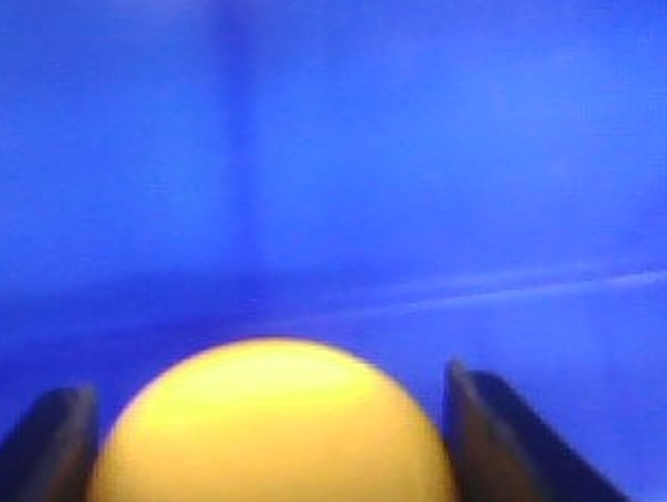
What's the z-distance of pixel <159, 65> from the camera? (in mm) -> 117 millimetres, roughly.
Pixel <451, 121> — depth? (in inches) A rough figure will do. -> The camera is 6 inches from pixel <451, 121>.
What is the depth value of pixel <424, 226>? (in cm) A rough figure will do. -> The depth is 18 centimetres.
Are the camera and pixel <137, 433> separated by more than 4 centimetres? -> yes
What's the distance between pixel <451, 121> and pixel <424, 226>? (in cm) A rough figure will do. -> They're about 4 centimetres apart.
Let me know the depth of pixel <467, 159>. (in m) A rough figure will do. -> That's 0.16 metres.
